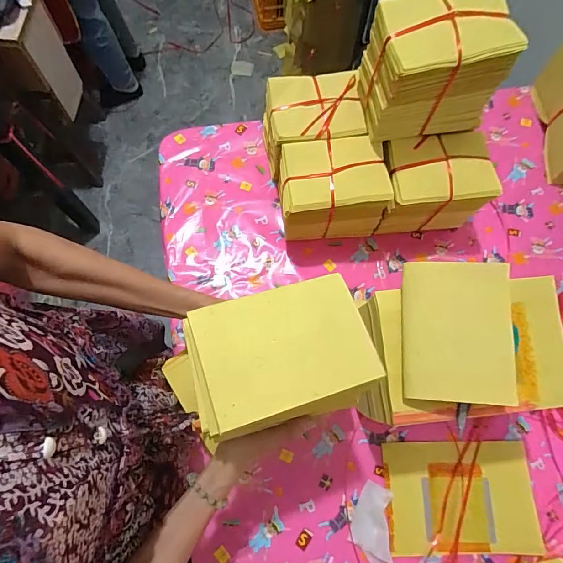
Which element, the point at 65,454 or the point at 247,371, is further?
the point at 247,371

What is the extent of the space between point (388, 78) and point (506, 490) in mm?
639

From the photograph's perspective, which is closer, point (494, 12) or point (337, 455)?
point (494, 12)

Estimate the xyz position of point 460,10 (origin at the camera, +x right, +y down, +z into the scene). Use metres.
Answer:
(0.223, -0.338, 0.492)

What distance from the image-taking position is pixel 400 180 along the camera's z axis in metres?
0.598

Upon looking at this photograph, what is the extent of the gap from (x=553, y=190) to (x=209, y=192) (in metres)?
0.661

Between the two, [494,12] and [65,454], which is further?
[494,12]

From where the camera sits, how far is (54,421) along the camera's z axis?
226 mm

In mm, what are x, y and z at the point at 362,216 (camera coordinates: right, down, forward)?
(131, -105, 616)

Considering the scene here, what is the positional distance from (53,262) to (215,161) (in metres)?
0.436

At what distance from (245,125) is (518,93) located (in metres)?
0.569

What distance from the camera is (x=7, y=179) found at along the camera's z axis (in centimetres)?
115.9

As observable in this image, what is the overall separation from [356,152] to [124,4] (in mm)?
1997

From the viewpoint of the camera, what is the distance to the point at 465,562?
54.3cm

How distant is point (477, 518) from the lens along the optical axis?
1.875 feet

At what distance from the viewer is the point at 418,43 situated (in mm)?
488

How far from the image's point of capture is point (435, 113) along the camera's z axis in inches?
22.19

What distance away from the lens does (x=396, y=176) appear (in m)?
0.599

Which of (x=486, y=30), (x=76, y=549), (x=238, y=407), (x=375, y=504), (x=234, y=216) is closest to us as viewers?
(x=76, y=549)

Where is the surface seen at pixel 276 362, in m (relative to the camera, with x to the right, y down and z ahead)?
(-0.006, 0.075, 0.336)

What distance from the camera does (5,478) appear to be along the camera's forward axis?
18.9 cm

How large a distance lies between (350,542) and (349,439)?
0.477ft

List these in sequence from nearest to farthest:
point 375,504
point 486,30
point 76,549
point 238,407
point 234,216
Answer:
point 76,549
point 238,407
point 486,30
point 375,504
point 234,216
